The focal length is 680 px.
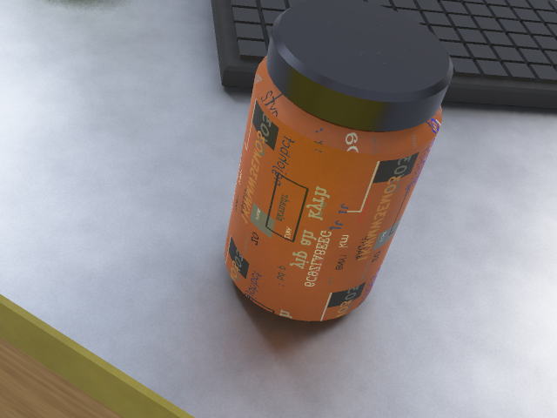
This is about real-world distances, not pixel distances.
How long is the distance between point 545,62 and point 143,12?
10.29 inches

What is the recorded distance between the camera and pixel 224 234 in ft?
1.005

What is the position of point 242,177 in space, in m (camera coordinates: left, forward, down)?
(0.013, 0.251, -0.012)

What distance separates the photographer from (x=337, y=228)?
235 mm

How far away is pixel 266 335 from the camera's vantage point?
10.67 inches

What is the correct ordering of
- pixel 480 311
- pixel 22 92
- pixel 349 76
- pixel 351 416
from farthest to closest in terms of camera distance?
pixel 22 92, pixel 480 311, pixel 351 416, pixel 349 76

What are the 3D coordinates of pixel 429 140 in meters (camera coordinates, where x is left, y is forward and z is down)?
(-0.050, 0.224, -0.023)

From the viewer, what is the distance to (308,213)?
0.762 feet

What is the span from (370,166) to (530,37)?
0.304 metres

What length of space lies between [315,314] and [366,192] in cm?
6.7

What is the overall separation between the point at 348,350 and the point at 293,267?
47 mm

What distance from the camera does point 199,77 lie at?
0.392 m

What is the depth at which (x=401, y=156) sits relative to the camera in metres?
0.218

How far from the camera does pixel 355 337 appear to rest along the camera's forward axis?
27.8 centimetres

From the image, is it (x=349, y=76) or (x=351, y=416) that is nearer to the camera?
(x=349, y=76)

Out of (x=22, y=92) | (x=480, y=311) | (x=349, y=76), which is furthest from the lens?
(x=22, y=92)

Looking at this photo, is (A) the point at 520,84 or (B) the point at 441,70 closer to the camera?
(B) the point at 441,70

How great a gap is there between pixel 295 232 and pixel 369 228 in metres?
0.026

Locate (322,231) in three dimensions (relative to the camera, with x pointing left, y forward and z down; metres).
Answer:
(-0.015, 0.236, 0.008)

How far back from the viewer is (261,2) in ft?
1.421

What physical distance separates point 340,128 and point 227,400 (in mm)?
108

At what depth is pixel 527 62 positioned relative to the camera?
43.9 centimetres

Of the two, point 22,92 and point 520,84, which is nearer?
point 22,92
